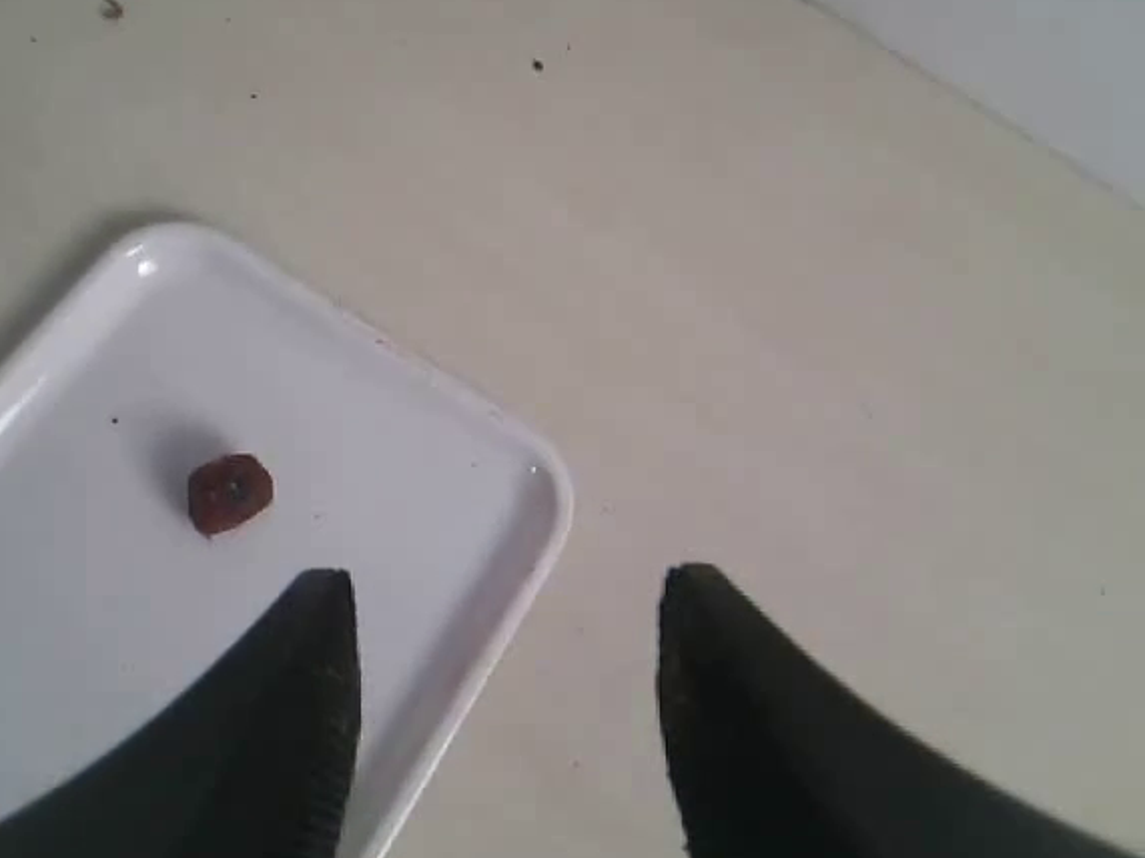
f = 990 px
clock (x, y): no clock in this image
